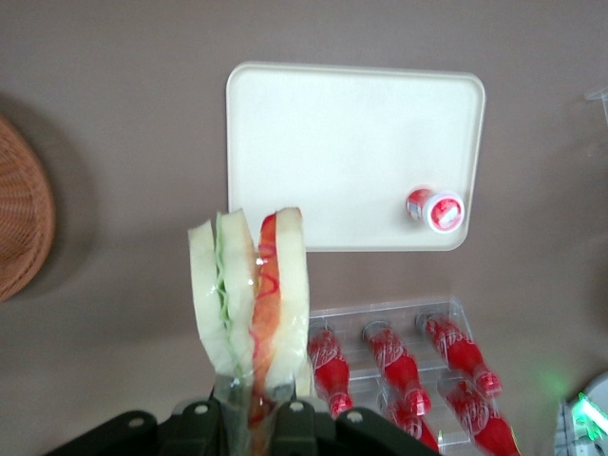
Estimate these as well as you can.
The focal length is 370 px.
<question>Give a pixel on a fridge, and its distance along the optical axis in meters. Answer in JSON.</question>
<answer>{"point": null, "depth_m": null}</answer>
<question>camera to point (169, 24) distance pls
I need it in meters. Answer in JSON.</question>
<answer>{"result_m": 0.491}</answer>
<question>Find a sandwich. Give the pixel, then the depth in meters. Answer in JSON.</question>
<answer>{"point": [249, 309], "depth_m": 0.141}</answer>
